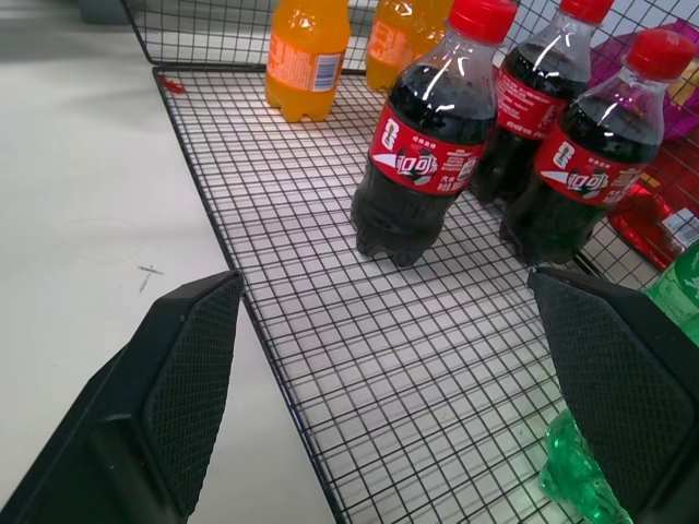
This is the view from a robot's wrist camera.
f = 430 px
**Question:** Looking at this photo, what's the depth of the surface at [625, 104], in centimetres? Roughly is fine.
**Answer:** Approximately 24cm

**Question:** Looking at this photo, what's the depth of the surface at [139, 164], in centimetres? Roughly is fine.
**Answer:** Approximately 29cm

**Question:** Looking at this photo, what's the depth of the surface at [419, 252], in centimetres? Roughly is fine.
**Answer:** Approximately 28cm

